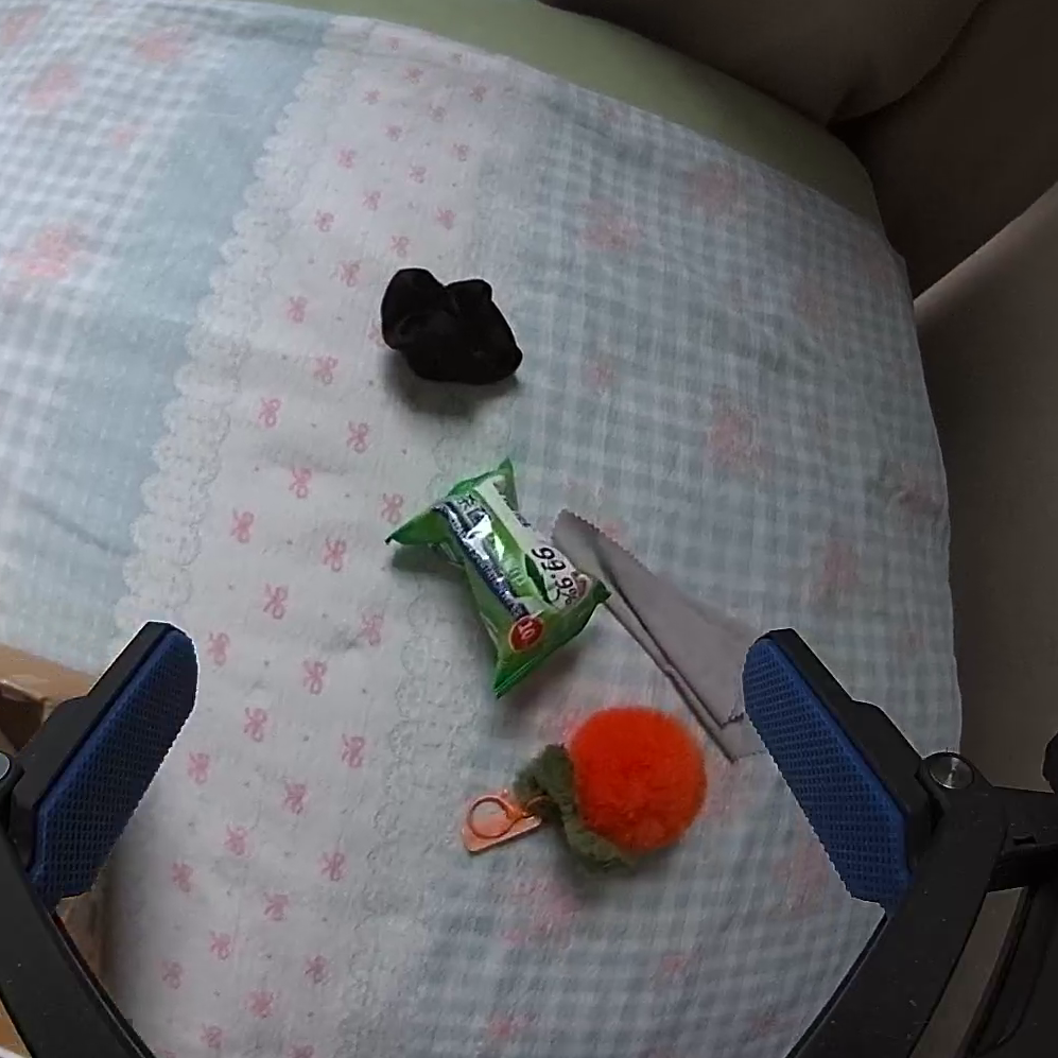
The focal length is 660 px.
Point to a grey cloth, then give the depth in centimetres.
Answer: (675, 636), 33.3 centimetres
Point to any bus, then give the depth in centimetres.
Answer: I don't see any bus in this image.
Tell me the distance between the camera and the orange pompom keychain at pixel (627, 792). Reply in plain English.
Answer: The distance from the camera to the orange pompom keychain at pixel (627, 792) is 25.1 centimetres.
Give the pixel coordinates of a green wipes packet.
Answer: (510, 588)
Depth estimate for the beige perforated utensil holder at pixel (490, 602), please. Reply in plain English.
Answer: I can't find the beige perforated utensil holder in this picture.
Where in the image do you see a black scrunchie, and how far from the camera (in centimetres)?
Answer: (452, 325), 32.2 centimetres
